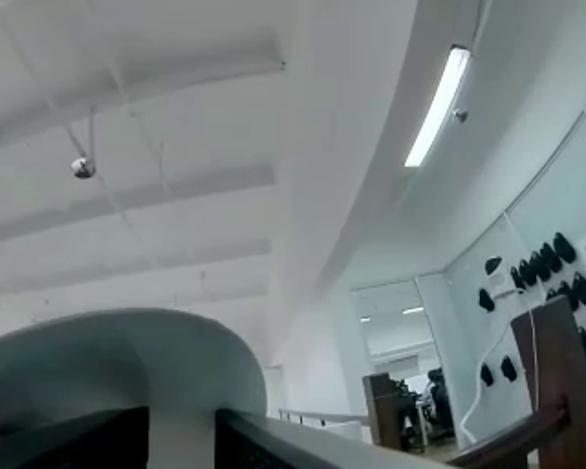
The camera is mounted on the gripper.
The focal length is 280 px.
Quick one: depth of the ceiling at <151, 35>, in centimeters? 179 cm
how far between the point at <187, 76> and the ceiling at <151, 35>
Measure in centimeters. 45 cm
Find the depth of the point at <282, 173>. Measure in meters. 3.36 m
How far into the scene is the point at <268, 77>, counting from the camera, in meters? 2.42 m
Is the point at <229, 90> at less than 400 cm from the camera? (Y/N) Y
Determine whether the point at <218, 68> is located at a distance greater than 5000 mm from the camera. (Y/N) N
